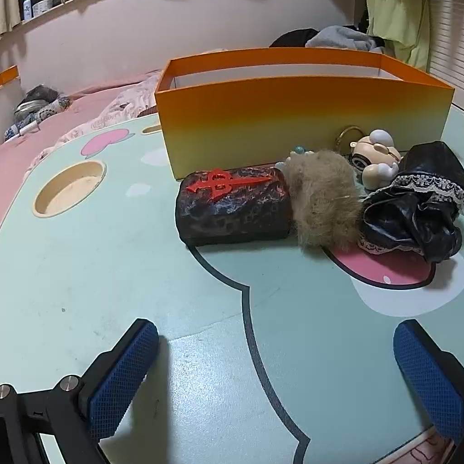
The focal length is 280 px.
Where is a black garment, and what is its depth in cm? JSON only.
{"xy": [417, 202], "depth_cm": 12.4}
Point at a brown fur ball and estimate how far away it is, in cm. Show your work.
Pixel: (324, 202)
Opposite edges: (292, 208), (360, 188)
Span in pixels = sqrt((360 - 292)**2 + (208 - 188)**2) = 71 px
True span ~ 3.5 cm
Distance = focal length * true span / span in pixels = 280 * 3.5 / 71 = 13.8 cm
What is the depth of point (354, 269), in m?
0.138
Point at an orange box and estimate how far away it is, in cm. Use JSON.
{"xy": [303, 120], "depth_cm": 18.0}
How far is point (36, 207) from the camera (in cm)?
18.0
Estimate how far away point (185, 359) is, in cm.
10.6
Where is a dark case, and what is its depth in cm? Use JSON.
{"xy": [233, 206], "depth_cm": 13.4}
